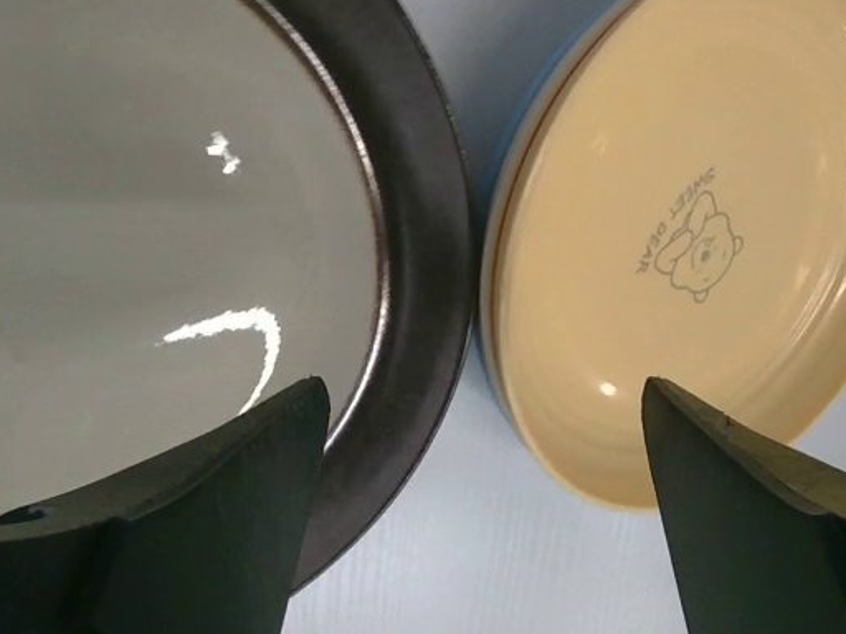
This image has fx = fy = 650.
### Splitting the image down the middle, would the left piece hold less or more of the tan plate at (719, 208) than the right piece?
less

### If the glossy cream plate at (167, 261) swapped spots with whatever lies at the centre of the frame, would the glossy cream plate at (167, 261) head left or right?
right

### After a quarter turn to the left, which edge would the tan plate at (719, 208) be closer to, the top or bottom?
top

